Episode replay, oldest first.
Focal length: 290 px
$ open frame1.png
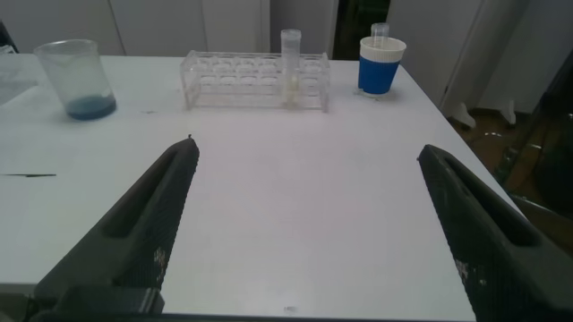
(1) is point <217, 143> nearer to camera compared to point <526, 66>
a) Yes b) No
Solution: a) Yes
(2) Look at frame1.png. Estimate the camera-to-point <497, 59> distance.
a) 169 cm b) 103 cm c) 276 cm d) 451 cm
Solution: a) 169 cm
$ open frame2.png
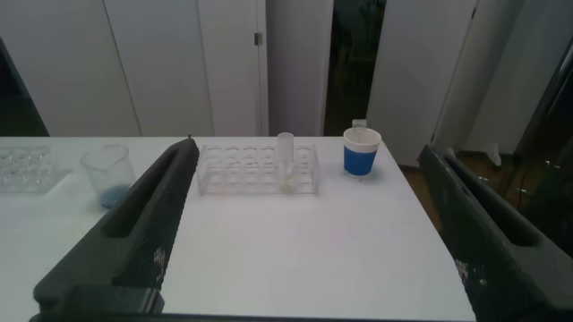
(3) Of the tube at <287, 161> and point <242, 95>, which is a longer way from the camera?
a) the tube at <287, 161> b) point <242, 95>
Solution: b) point <242, 95>
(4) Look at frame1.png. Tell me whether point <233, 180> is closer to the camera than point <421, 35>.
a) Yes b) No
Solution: a) Yes
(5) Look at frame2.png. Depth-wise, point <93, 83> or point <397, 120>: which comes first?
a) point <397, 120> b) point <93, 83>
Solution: b) point <93, 83>
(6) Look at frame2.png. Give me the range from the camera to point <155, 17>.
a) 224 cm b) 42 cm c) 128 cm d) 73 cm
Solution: c) 128 cm
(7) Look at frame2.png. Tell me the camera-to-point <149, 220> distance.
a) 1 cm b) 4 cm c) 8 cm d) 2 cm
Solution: c) 8 cm
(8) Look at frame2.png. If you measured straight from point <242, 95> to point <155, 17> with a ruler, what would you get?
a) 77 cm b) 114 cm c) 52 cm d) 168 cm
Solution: c) 52 cm
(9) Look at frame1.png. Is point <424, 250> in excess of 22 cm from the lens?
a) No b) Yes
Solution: b) Yes
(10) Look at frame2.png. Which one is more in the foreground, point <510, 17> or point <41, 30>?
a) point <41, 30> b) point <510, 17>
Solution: a) point <41, 30>
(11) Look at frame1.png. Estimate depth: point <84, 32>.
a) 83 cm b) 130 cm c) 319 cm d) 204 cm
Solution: b) 130 cm
